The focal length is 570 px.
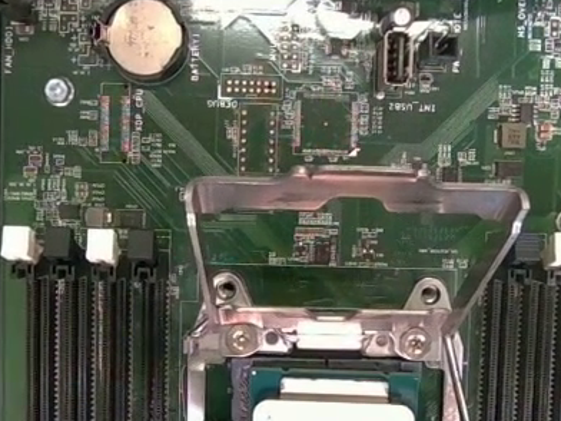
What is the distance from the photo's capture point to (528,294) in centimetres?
15.3

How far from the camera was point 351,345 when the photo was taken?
152 millimetres

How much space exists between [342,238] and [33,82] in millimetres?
95

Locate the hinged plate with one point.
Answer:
(359,186)

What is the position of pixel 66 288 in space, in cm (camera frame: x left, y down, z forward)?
(5.8, 2.1, 15.4)

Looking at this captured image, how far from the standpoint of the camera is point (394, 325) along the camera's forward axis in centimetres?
15.1

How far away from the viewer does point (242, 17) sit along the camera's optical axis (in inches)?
6.18

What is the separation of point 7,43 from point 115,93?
32 mm

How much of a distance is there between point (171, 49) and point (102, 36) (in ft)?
0.059

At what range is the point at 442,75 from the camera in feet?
0.516

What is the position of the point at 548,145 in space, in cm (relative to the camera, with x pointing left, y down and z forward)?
(-7.5, -1.8, 15.7)

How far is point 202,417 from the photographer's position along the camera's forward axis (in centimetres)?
15.7

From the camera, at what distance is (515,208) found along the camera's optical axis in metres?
0.101

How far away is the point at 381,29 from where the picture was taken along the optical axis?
0.156 metres
